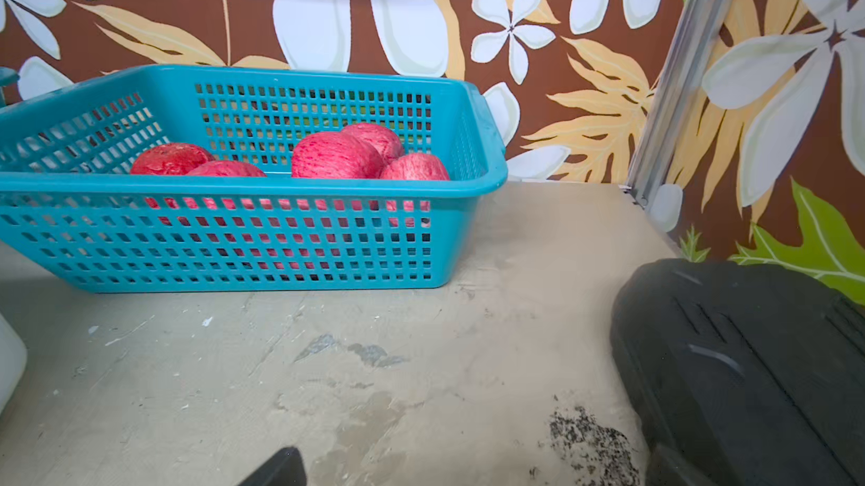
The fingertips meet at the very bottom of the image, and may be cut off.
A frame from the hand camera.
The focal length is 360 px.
(1) how far left-right is the teal basket near (119, 230) relative to the hand
(in cm)
Solution: 22.2 cm left.
(2) Please report the up or down distance, in the wrist camera image, between the gripper's pointing line and the teal basket near (119, 230). (in cm)
Solution: 0.8 cm up.
(3) Is the teal basket near (119, 230) beyond where the jaws end up after a 30 cm advance along their pointing direction? Return a boolean.
Solution: False
